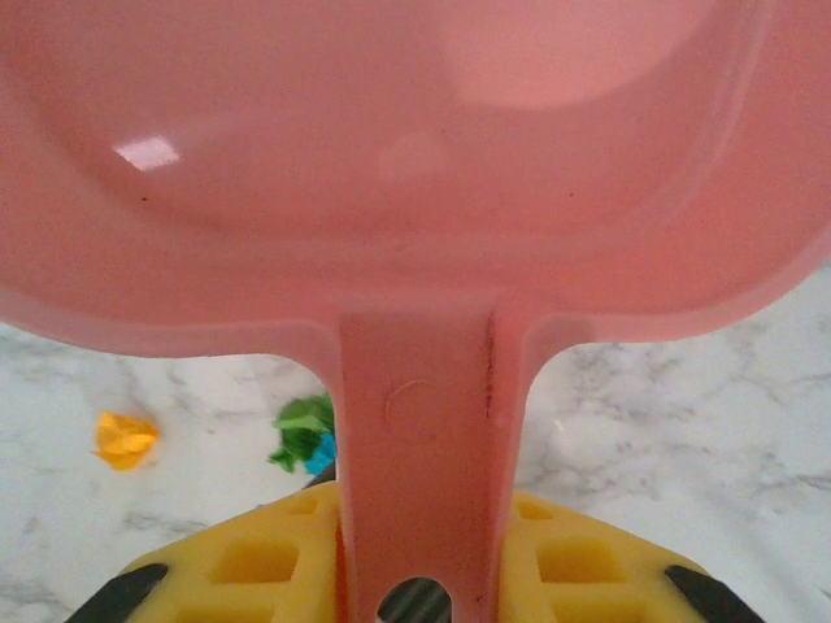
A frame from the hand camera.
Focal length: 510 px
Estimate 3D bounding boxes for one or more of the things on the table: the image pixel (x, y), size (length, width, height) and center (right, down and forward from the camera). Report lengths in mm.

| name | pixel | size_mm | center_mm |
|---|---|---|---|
| orange crumpled paper | [122, 441] | [44, 37, 18] | [-210, 95, 367] |

